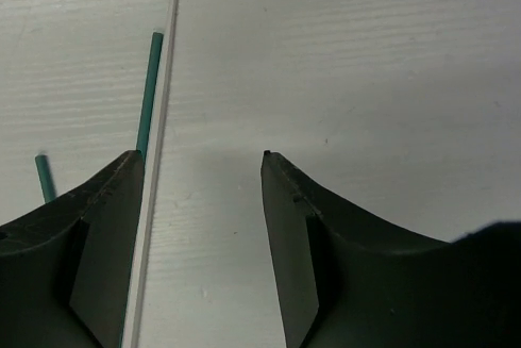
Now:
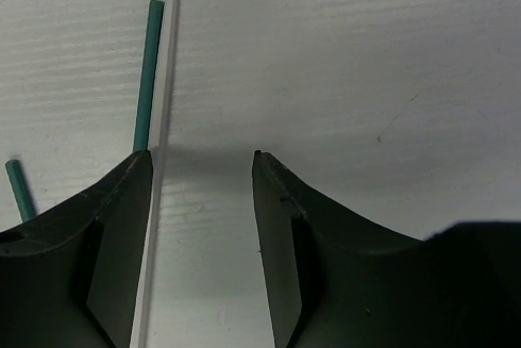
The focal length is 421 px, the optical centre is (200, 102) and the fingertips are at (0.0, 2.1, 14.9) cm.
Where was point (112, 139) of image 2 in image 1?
[120, 139]
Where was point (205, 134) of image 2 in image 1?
[193, 135]
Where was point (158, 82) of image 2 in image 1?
[157, 95]
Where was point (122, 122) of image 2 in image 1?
[129, 125]
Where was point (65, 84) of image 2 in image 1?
[85, 95]
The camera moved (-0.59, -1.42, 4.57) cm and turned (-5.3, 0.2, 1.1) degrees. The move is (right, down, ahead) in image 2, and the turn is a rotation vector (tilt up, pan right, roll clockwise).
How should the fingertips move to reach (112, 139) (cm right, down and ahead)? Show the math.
Same point in image 1: (120, 139)
Lens distortion: small
Without the rotation = (120, 139) rotated by (5.3, -0.2, -1.1) degrees = (119, 102)
Parallax in y = 102 - 139 = -37 px
Pixels from centre = 102 - 102 = 0 px
Depth = (focal length × move down - pixels from centre × move ahead) / parallax = (421 × (-1.42) - 0 × 4.57) / (-37) = (-597.82 - 0) / (-37) = -597.82 / (-37) = 16.2 cm
Right of the camera = (x - centre x) × depth / focal length = (112 - 200) × 16.2 / 421 = -3.4 cm
Down from the camera = (y - centre y) × depth / focal length = (139 - 102) × 16.2 / 421 = 1.4 cm
From the fingertips = (right, down, depth) - fingertips = (-3.4, 1.4, 16.2) - (0.0, 2.1, 14.9) = (-3.4, -0.7, 1.3) cm
Between the fingers? maybe
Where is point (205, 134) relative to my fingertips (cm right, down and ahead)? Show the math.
Same point in image 1: (193, 135)
Lens distortion: small
Without the rotation = (193, 135) rotated by (5.3, -0.2, -1.1) degrees = (192, 96)
Parallax in y = 96 - 134 = -38 px
Pixels from centre = 96 - 102 = -6 px
Depth = (focal length × move down - pixels from centre × move ahead) / parallax = (421 × (-1.42) - (-6) × 4.57) / (-38) = (-597.82 - (-27.42)) / (-38) = -570.4 / (-38) = 15.0 cm
Right of the camera = (x - centre x) × depth / focal length = (205 - 200) × 15.0 / 421 = 0.2 cm
Down from the camera = (y - centre y) × depth / focal length = (134 - 102) × 15.0 / 421 = 1.1 cm
From the fingertips = (right, down, depth) - fingertips = (0.2, 1.1, 15.0) - (0.0, 2.1, 14.9) = (0.2, -1.0, 0.1) cm
Between the fingers? maybe
